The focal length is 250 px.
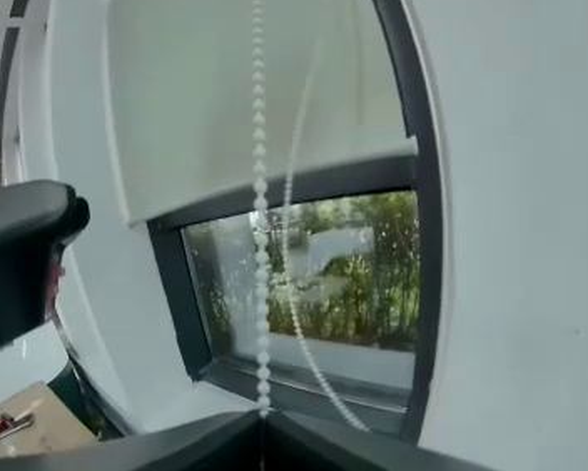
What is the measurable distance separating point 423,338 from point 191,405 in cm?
73.8

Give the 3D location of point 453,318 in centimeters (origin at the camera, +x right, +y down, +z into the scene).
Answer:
(24.7, 11.6, 34.1)

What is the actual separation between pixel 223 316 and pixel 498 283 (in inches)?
33.95

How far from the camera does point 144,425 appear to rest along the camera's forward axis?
0.584 meters

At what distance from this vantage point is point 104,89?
2.053 feet

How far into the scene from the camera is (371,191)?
0.442 m

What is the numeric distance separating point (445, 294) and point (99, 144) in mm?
906

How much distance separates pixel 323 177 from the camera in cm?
47.3

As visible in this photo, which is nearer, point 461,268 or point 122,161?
point 461,268

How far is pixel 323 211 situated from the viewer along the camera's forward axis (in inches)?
26.26

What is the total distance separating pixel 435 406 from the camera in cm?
35.7

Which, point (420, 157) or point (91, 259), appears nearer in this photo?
point (420, 157)

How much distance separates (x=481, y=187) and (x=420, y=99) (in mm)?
146

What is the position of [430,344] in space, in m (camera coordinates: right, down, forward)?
(0.225, 0.167, 0.360)

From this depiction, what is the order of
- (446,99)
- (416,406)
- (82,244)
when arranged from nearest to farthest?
1. (446,99)
2. (416,406)
3. (82,244)

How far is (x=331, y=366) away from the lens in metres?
0.717

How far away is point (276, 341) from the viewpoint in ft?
2.653

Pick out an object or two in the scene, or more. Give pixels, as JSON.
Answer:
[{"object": "bead chain", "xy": [259, 191]}]
